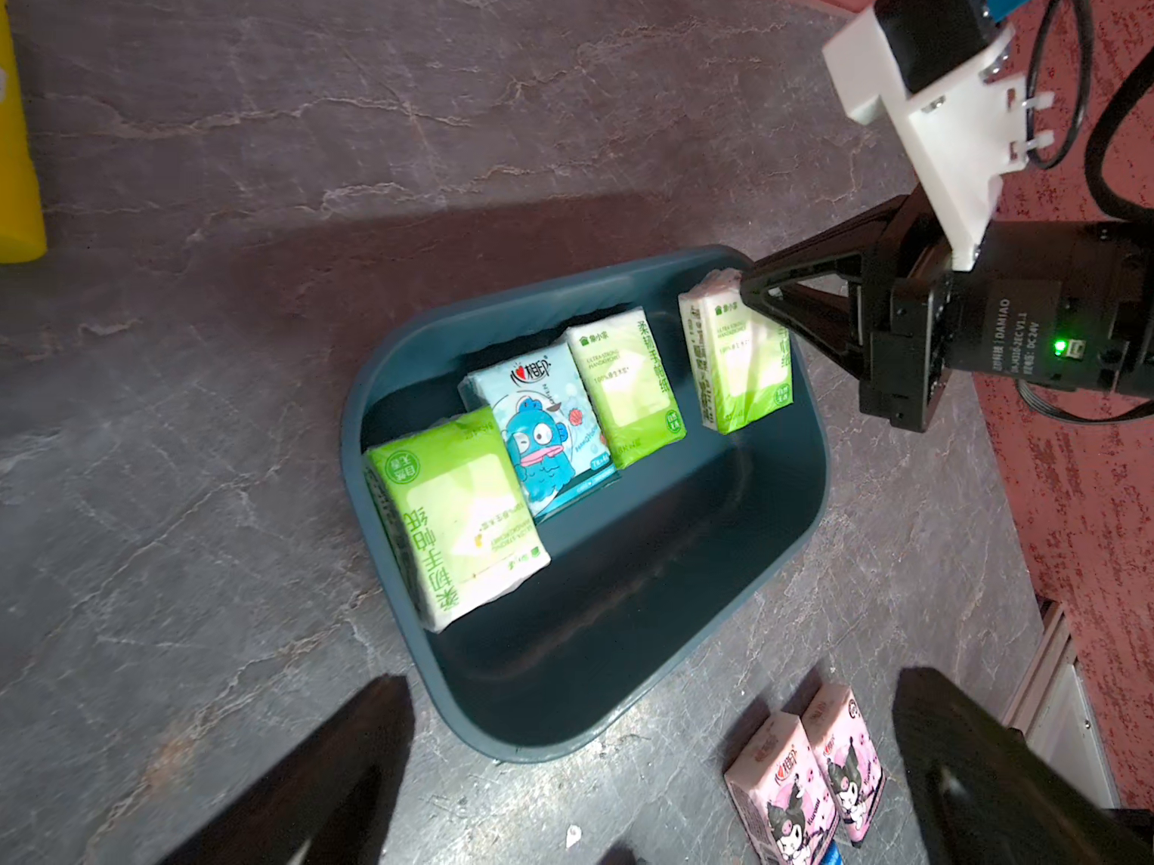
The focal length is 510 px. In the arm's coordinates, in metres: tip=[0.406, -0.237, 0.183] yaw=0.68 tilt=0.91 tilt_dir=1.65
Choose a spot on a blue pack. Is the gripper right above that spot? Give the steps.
Blue pack: at (532, 387)
Spot straight below the gripper: (452, 614)
Error right in the picture ≈ 0.027 m
Error up in the picture ≈ 0.091 m
Picture right, in the arm's axes = (cos(yaw), sin(yaw)) = (cos(0.68), sin(0.68)) = (0.778, 0.629)
Picture up, in the arm's axes = (-sin(yaw), cos(yaw)) = (-0.629, 0.778)
Move = error right * picture right + error up * picture up = 0.027 * (0.778, 0.629) + 0.091 * (-0.629, 0.778) = (-0.036, 0.088) m
Goal = tip + move = (0.406, -0.237) + (-0.036, 0.088) = (0.370, -0.149) m
Length of the move = sqrt((-0.036)^2 + 0.088^2) = 0.095 m
Lined up (within 0.02 m)? 0.095 >= 0.02, so no
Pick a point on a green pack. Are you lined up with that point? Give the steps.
Green pack: at (466, 545)
Spot straight below the gripper: (452, 614)
Error right in the picture ≈ 0.003 m
Error up in the picture ≈ 0.025 m
Picture right, in the arm's axes = (cos(yaw), sin(yaw)) = (cos(0.68), sin(0.68)) = (0.778, 0.629)
Picture up, in the arm's axes = (-sin(yaw), cos(yaw)) = (-0.629, 0.778)
Move = error right * picture right + error up * picture up = 0.003 * (0.778, 0.629) + 0.025 * (-0.629, 0.778) = (-0.013, 0.021) m
Goal = tip + move = (0.406, -0.237) + (-0.013, 0.021) = (0.393, -0.216) m
Length of the move = sqrt((-0.013)^2 + 0.021^2) = 0.025 m
Lined up (within 0.02 m)? 0.025 >= 0.02, so no
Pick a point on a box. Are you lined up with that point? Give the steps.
Box: at (774, 778)
Spot straight below the gripper: (452, 614)
Error right in the picture ≈ 0.191 m
Error up in the picture ≈ -0.099 m
Picture right, in the arm's axes = (cos(yaw), sin(yaw)) = (cos(0.68), sin(0.68)) = (0.778, 0.629)
Picture up, in the arm's axes = (-sin(yaw), cos(yaw)) = (-0.629, 0.778)
Move = error right * picture right + error up * picture up = 0.191 * (0.778, 0.629) + (-0.099) * (-0.629, 0.778) = (0.211, 0.043) m
Goal = tip + move = (0.406, -0.237) + (0.211, 0.043) = (0.617, -0.194) m
Length of the move = sqrt(0.211^2 + 0.043^2) = 0.215 m
Lined up (within 0.02 m)? 0.215 >= 0.02, so no
